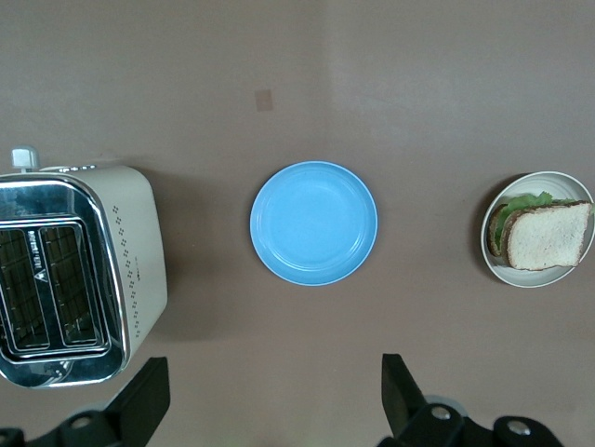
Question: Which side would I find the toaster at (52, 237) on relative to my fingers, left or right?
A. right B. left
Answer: B. left

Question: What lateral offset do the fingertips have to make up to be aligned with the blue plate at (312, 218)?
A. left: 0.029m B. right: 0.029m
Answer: B. right: 0.029m

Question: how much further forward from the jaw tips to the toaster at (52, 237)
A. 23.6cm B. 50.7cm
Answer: A. 23.6cm

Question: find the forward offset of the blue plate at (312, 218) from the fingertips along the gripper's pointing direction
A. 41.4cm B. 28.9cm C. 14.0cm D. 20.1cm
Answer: A. 41.4cm

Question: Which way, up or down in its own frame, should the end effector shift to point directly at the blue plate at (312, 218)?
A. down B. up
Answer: B. up

